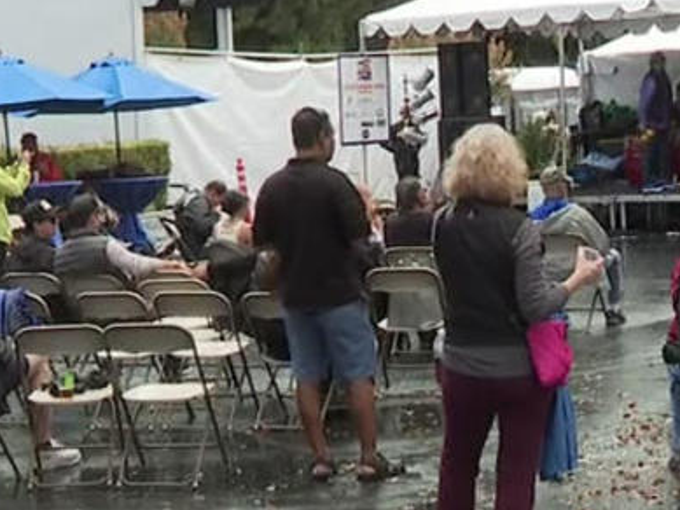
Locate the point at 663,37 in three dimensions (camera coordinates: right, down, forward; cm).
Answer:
(416, -280, 2777)

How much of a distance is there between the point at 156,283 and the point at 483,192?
456cm

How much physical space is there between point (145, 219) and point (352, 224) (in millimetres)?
11618

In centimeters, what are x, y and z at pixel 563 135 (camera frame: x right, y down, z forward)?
(256, -137, 2479)

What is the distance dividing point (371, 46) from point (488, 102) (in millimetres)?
6396

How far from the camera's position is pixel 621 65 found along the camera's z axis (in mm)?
29703

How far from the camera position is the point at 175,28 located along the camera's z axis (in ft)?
115

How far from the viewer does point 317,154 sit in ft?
30.8

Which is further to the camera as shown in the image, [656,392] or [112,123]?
[112,123]

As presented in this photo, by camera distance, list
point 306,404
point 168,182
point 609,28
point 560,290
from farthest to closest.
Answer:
point 609,28 > point 168,182 > point 306,404 > point 560,290

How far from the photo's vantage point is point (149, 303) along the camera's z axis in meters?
11.3

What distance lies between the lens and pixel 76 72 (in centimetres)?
2454

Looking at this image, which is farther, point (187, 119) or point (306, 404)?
point (187, 119)

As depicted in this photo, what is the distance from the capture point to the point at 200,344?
11228 millimetres

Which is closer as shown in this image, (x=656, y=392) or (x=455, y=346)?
(x=455, y=346)

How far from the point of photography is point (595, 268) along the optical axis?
7.47m

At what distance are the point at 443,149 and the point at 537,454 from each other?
16806mm

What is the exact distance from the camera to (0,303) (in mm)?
10519

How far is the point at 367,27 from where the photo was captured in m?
22.8

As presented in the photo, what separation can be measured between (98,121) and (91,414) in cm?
1273

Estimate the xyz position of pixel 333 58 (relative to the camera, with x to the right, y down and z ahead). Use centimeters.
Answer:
(-9, -252, 2786)

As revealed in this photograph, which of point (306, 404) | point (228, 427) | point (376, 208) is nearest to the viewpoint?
point (306, 404)

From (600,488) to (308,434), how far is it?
134cm
